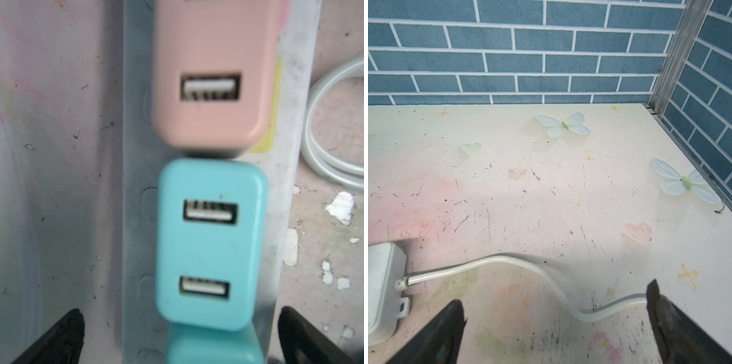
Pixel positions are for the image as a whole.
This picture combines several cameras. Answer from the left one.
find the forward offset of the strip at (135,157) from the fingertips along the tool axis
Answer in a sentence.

For the fingertips to be even with the strip at (135,157), the arm must advance 3.1 cm.

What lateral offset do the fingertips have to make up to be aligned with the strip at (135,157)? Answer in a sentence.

Lining my fingers up with the strip at (135,157) takes a sideways move of 1.9 cm to the left.

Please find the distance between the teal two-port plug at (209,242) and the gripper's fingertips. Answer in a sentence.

Measured at the fingertips, my distance to the teal two-port plug at (209,242) is 6.2 cm.

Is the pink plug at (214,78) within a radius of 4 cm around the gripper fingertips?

no

